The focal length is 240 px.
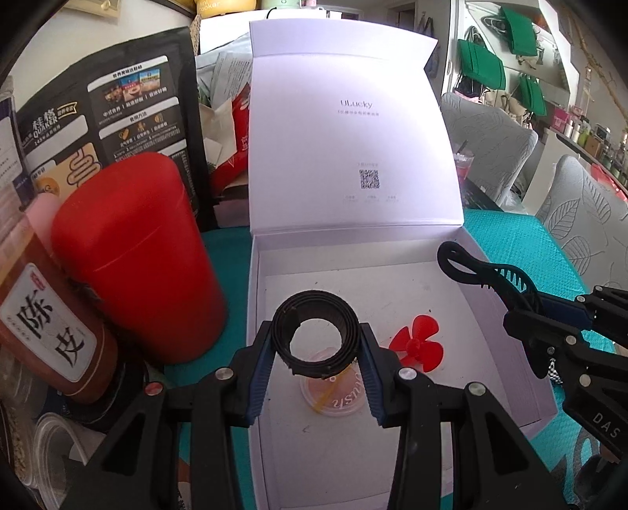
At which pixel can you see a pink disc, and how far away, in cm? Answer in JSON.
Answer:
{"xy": [333, 396], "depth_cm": 15.4}

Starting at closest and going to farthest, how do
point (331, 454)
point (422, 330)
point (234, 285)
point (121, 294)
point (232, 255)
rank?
1. point (121, 294)
2. point (331, 454)
3. point (422, 330)
4. point (234, 285)
5. point (232, 255)

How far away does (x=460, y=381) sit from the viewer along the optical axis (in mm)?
165

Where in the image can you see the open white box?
(506, 376)

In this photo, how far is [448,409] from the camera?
6.1 centimetres

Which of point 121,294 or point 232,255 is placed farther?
point 232,255

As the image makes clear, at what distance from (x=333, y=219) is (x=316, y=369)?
5.62 inches

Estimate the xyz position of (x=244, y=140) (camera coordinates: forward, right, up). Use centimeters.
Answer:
(24.7, -7.9, 14.6)

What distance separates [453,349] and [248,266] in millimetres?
228

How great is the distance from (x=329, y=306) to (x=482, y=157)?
0.821m

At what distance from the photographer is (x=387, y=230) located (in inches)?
8.67

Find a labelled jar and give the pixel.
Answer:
[47,333]

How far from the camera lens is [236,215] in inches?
11.57

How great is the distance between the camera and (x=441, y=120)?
219 mm

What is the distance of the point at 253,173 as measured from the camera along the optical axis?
0.203 m

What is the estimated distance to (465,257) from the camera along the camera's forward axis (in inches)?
4.14

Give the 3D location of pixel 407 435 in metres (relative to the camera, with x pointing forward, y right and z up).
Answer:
(0.050, 0.026, -0.047)

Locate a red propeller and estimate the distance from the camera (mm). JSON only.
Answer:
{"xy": [417, 348], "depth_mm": 169}

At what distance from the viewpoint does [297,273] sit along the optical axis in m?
0.246

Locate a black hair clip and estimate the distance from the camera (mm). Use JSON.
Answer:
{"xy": [478, 271], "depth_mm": 107}

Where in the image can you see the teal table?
(550, 243)

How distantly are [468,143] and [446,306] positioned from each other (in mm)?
747

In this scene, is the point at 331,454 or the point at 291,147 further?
the point at 291,147
